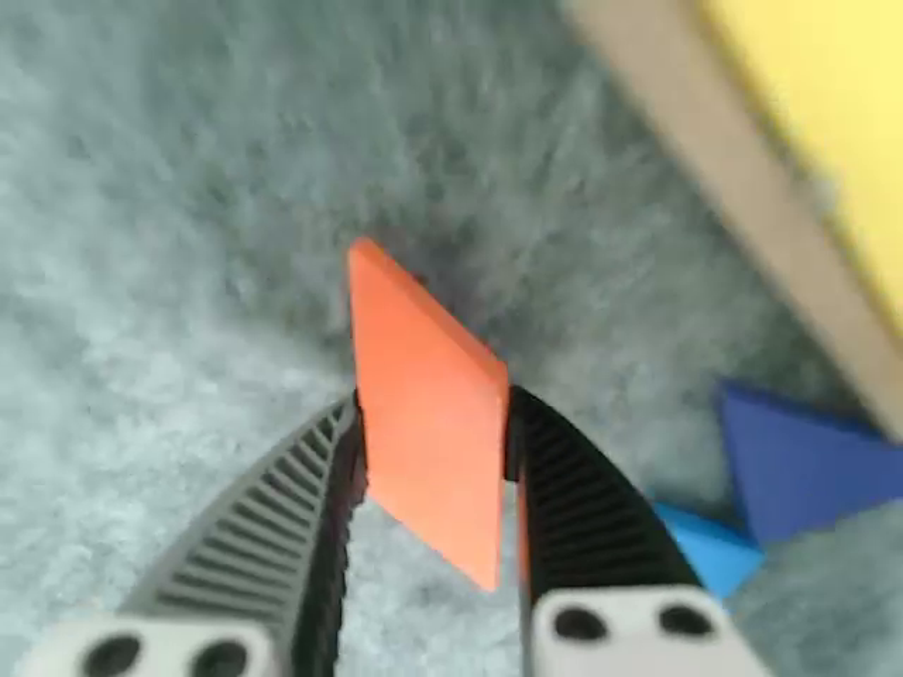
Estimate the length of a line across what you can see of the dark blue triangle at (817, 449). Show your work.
True span ≈ 3.0 cm
Edge pixels: (731, 468), (878, 437)
Span in pixels = √((878 - 731)² + (468 - 437)²) = 150 px
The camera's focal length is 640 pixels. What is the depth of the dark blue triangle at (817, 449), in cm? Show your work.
Distance from the camera = focal length · true span / span in pixels = 640 · 3.0 / 150 = 12.8 cm
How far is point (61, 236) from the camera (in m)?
0.107
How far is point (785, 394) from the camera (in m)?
0.135
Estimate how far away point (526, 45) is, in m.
0.096
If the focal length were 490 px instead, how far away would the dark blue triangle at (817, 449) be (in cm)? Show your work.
Distance from the camera = focal length · true span / span in pixels = 490 · 3.0 / 150 = 9.8 cm
